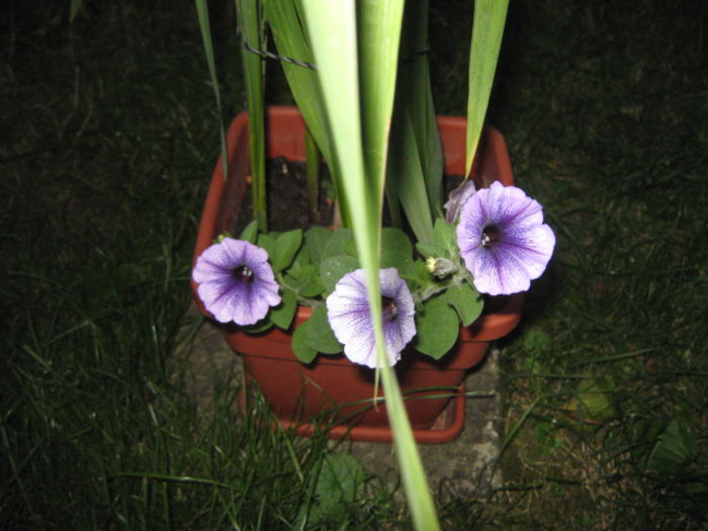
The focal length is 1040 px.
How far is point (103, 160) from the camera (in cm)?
115.0
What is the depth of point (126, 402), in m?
0.922
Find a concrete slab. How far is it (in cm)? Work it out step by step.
Location: (375, 458)
Endpoints: (181, 355), (497, 452)
Size in the image = √((497 − 181)² + (452 − 355)²) = 331 px
Real size ≈ 29.9 cm
Depth = focal length × real size ÷ size in the image = 1040 × 29.9 ÷ 331 = 93.9 cm
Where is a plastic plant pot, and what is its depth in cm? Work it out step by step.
Location: (338, 370)
Endpoints: (268, 109), (417, 440)
Size in the image = √((417 − 268)² + (440 − 109)²) = 363 px
Real size ≈ 29.8 cm
Depth = focal length × real size ÷ size in the image = 1040 × 29.8 ÷ 363 = 85.4 cm
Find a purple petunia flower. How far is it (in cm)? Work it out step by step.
Location: (504, 240)
Endpoints: (494, 182), (513, 292)
Size in the image = √((513 − 494)² + (292 − 182)²) = 112 px
Real size ≈ 6.8 cm
Depth = focal length × real size ÷ size in the image = 1040 × 6.8 ÷ 112 = 63.1 cm
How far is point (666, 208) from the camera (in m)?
1.097
